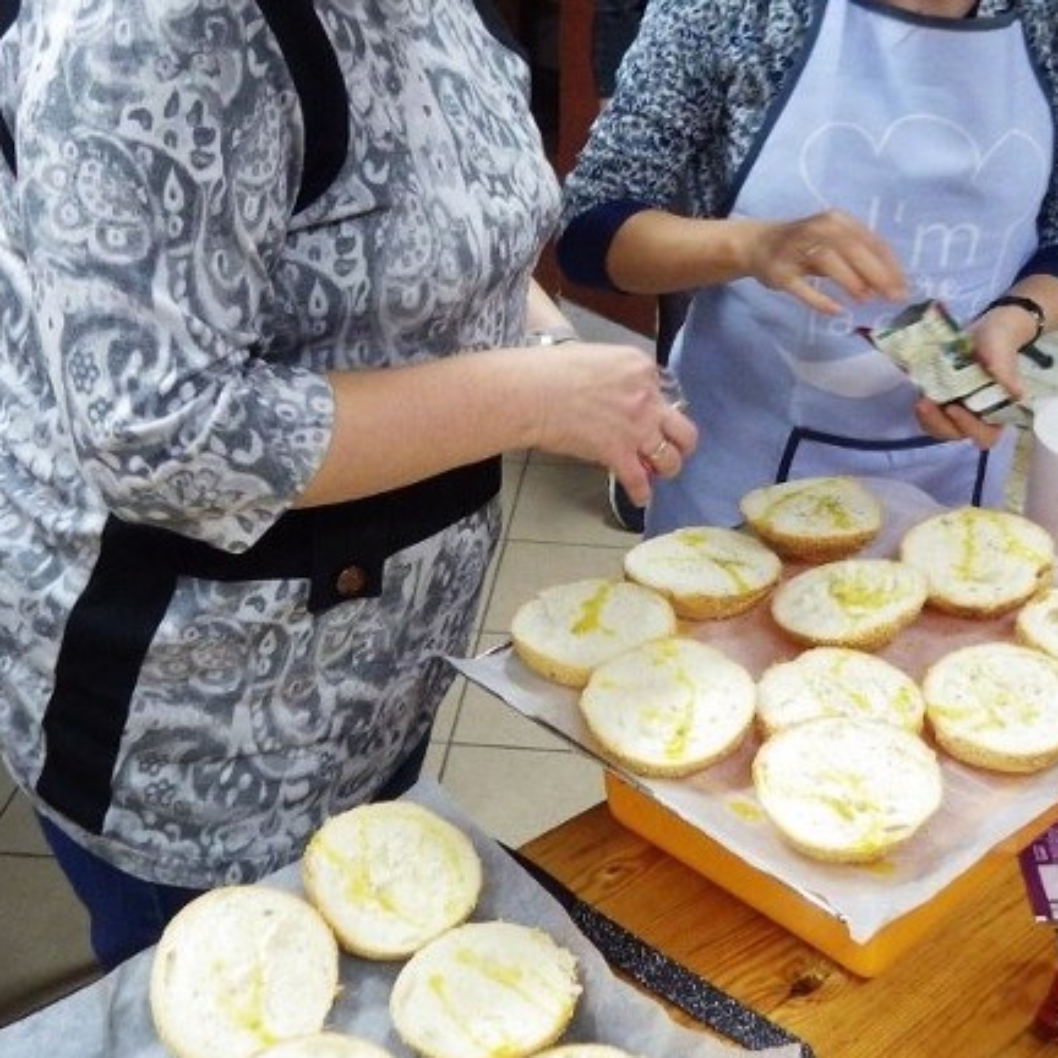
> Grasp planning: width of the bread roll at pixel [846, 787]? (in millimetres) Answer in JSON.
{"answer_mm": 100}
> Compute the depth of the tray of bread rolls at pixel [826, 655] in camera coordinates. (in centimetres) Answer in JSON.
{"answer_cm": 125.3}
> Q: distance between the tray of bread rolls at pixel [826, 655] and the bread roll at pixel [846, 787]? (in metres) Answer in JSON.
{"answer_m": 0.121}
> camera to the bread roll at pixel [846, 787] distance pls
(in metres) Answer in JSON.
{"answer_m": 1.145}
